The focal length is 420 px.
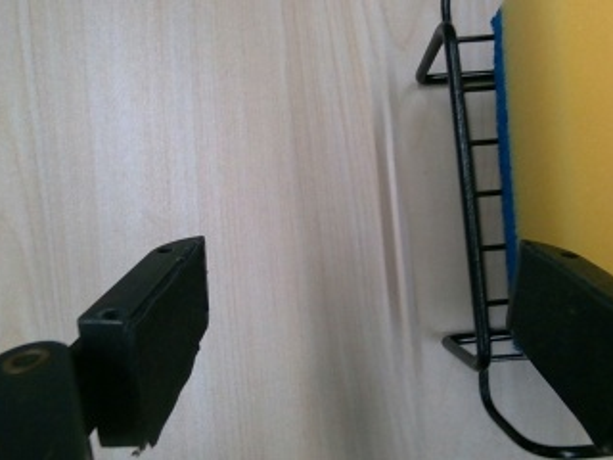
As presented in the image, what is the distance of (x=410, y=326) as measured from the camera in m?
0.166

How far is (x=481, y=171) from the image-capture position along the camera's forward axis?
17.0 cm

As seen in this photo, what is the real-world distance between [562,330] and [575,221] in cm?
4.0

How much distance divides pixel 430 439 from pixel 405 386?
0.023 metres

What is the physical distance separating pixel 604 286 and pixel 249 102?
142mm

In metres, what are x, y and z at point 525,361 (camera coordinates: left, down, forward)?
(-0.088, 0.053, 0.164)

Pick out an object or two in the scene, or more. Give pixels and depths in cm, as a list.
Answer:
- sponge (612, 123): 10.1 cm

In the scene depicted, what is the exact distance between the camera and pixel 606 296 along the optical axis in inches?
2.59

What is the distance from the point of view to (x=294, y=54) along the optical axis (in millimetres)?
174

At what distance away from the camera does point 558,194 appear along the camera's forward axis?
0.350 ft

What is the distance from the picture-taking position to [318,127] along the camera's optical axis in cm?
17.2

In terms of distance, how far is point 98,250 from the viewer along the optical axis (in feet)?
0.555

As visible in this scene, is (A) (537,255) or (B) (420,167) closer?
(A) (537,255)

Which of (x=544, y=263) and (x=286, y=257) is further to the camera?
(x=286, y=257)

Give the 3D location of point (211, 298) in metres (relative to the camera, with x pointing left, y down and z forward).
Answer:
(0.038, 0.027, 0.168)

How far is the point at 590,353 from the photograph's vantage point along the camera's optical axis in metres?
0.068

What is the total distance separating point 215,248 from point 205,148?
0.041 meters
